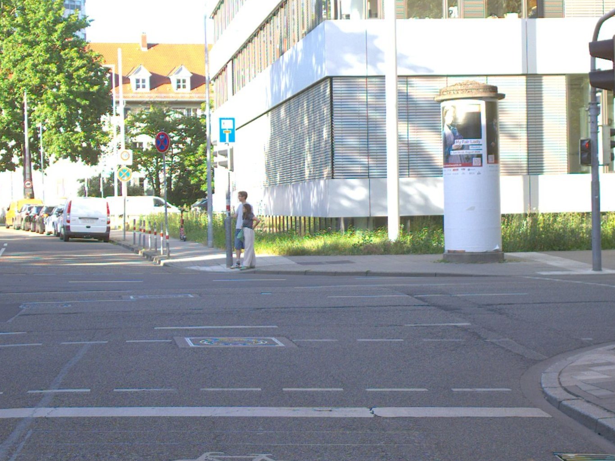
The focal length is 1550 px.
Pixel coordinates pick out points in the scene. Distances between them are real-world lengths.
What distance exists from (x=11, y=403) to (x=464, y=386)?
388 centimetres

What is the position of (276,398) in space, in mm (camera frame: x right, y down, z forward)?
(-249, 1332, 12326)

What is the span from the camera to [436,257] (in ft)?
125

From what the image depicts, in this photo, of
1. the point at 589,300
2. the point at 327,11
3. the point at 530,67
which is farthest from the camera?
the point at 327,11

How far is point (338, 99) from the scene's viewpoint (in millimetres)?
48163

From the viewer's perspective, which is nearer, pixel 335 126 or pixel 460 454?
pixel 460 454

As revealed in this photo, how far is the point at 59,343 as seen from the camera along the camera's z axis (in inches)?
665

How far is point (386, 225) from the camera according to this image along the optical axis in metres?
48.1

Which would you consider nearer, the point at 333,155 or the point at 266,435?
the point at 266,435

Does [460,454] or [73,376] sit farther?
[73,376]

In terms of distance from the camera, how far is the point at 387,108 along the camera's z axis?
47.2 m

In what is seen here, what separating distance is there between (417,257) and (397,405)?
26481 millimetres

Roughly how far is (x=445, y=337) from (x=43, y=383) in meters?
5.64

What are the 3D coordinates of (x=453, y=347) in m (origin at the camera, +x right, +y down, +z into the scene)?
(1.55, 1.23, 16.46)

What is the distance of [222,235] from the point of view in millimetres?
49960

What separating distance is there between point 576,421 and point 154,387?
11.9 ft

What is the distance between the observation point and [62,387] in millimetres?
13035

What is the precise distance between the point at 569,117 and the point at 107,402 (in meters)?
37.5

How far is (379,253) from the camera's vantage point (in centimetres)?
3992

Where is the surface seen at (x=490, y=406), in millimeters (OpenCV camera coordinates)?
(1421, 1355, 12016)

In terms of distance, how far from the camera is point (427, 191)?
47.3 m

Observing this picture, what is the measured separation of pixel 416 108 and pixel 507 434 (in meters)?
37.1

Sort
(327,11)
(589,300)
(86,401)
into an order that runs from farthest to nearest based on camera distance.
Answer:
(327,11), (589,300), (86,401)
